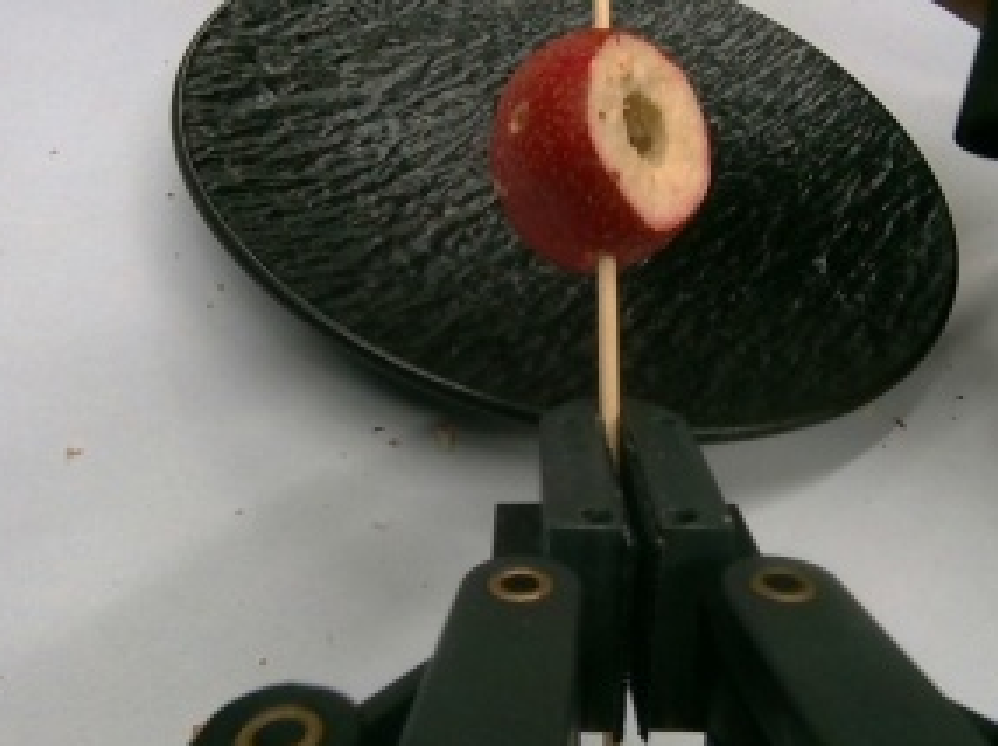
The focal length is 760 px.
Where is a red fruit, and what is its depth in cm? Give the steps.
Pixel: (597, 127)
Opposite edges: (495, 174), (703, 122)
Span in pixels = √((703 - 495)² + (174 - 122)²) = 214 px
Physical span ≈ 2.6 cm
Distance from the camera = focal length × physical span / span in pixels = 760 × 2.6 / 214 = 9.2 cm
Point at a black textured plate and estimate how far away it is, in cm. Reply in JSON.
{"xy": [334, 96], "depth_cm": 20.4}
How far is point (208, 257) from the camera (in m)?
0.180
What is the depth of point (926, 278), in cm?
19.5
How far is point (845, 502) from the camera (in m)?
0.173
